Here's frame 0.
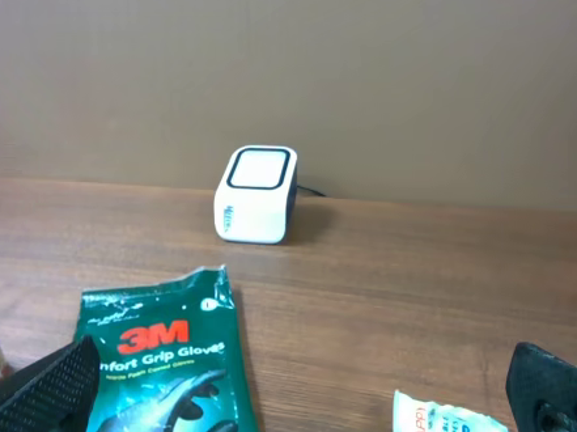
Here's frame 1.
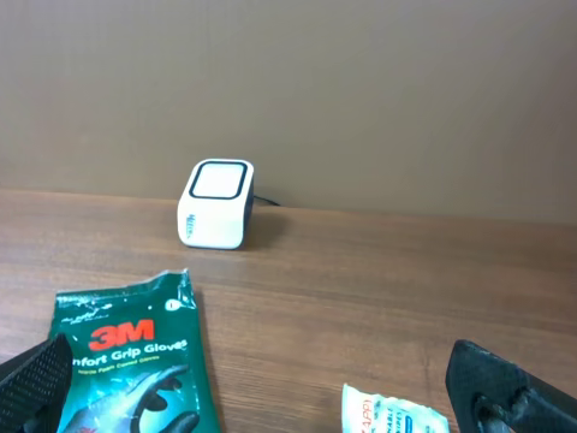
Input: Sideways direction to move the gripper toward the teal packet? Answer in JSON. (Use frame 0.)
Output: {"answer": "left"}
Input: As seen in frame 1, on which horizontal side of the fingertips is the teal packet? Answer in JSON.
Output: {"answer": "left"}
